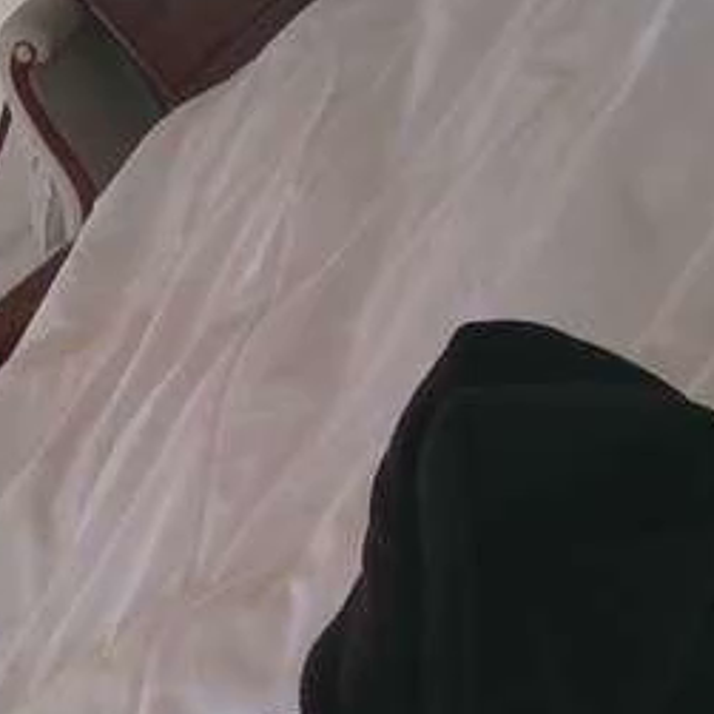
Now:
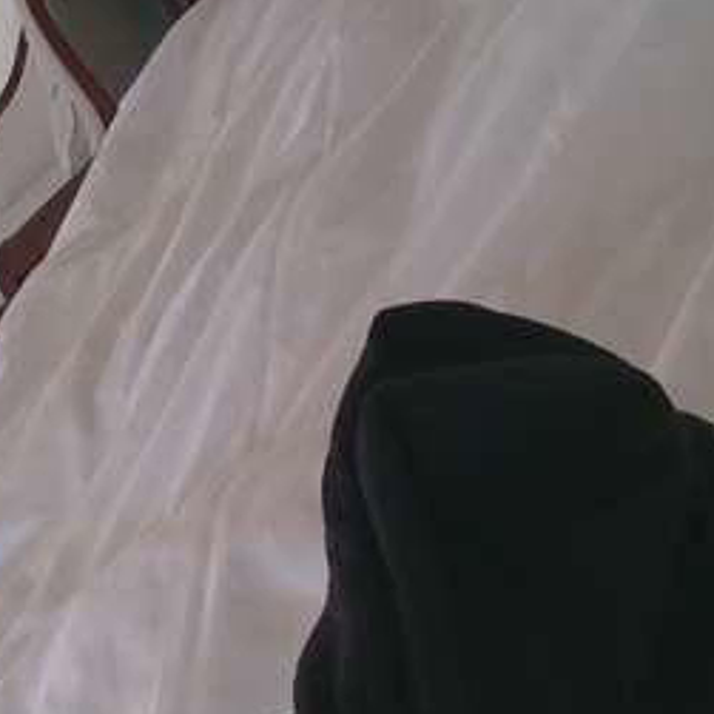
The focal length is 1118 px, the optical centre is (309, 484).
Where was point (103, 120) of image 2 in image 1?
[82, 207]
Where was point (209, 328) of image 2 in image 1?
[158, 462]
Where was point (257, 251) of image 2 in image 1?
[207, 393]
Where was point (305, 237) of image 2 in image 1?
[250, 387]
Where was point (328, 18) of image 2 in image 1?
[289, 163]
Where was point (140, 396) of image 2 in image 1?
[93, 517]
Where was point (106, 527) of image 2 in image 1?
[53, 644]
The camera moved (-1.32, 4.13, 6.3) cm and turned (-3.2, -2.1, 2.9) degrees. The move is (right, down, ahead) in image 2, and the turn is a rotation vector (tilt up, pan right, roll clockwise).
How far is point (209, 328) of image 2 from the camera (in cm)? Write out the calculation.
Same point in image 1: (158, 462)
Lens distortion: small
Corrected for the turn = (158, 462) rotated by (3.2, 2.1, -2.9) degrees = (197, 406)
Shift in y = 406 - 328 = 78 px
Pixels from centre = 406 - 484 = -78 px
Depth = (focal length * move down - pixels from centre * move ahead) / shift = (1118 * 4.13 - (-78) * 6.3) / 78 = (4617.34 - (-491.4)) / 78 = 5108.74 / 78 = 65.5 cm
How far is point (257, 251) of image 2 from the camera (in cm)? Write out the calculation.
Same point in image 1: (207, 393)
Lens distortion: small
Corrected for the turn = (207, 393) rotated by (3.2, 2.1, -2.9) degrees = (242, 334)
Shift in y = 334 - 251 = 83 px
Pixels from centre = 334 - 484 = -150 px
Depth = (focal length * move down - pixels from centre * move ahead) / shift = (1118 * 4.13 - (-150) * 6.3) / 83 = (4617.34 - (-945)) / 83 = 5562.34 / 83 = 67.0 cm
